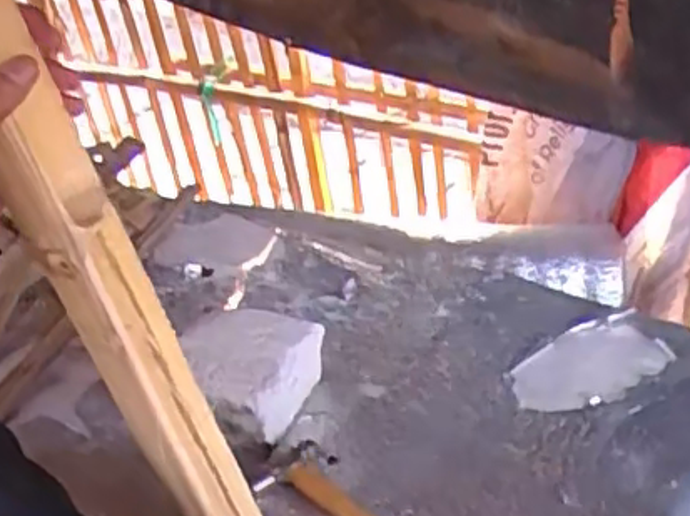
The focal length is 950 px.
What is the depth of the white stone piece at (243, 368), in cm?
87.6
